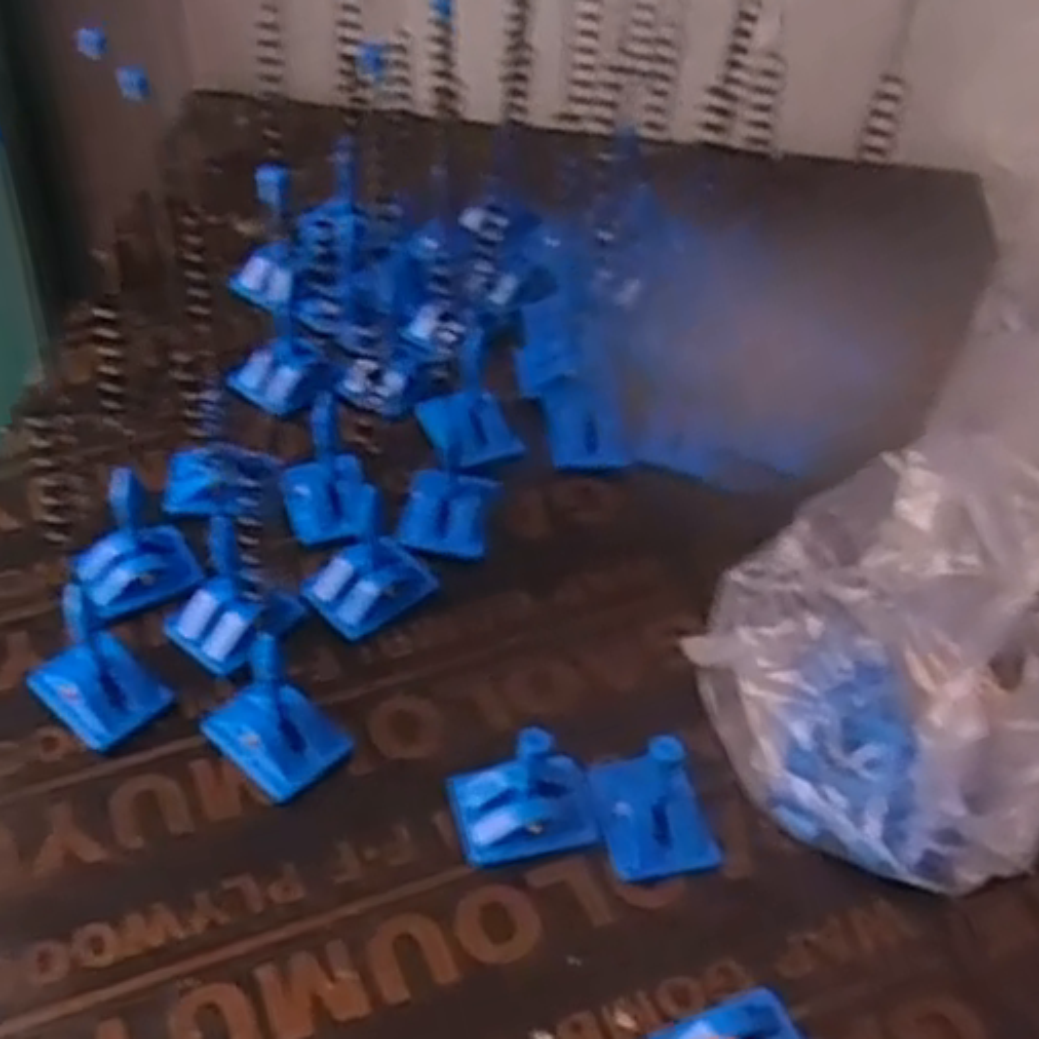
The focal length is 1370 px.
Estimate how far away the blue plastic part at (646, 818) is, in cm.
45.7
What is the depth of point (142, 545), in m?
0.50
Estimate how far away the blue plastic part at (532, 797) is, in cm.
45.4
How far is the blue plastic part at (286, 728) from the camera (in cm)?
47.1
